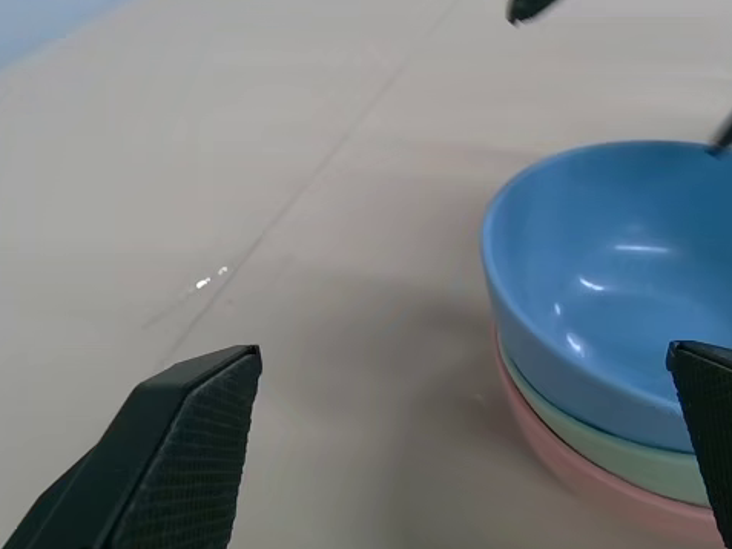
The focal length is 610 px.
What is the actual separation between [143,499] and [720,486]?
0.250 feet

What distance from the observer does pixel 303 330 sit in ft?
0.97

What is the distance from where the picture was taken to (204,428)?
0.08m

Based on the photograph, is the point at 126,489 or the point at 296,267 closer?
the point at 126,489

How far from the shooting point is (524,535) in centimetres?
20.1

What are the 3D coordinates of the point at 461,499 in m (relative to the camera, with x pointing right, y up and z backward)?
(0.035, -0.083, -0.216)

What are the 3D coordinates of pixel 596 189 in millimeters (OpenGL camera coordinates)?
(91, 34, -236)

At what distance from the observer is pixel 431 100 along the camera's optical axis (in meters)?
0.46

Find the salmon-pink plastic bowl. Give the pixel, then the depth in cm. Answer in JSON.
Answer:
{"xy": [617, 500], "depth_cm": 17.9}

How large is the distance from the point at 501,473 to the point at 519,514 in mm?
18

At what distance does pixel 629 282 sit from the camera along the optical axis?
9.58 inches

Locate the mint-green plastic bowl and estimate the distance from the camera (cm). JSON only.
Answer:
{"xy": [640, 457], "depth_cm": 15.3}

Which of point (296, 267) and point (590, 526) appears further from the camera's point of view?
point (296, 267)

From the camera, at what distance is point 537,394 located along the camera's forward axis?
0.18 metres

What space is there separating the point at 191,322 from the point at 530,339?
0.20 m

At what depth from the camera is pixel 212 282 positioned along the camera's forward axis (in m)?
0.34

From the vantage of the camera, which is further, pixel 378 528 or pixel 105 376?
pixel 105 376

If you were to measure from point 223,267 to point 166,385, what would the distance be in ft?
0.89

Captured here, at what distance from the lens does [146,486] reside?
6.3 cm
